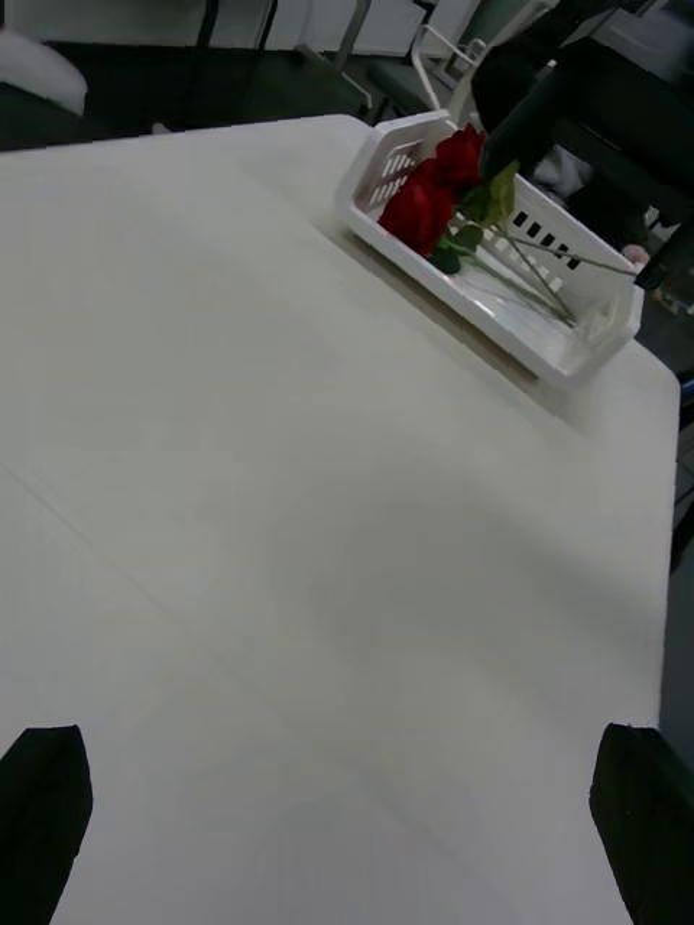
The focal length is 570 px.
Q: Judging by the image, how wide do you think the rose at (x=420, y=213) is?
A) 0.101 meters
B) 0.146 meters
C) 0.070 meters
A: C
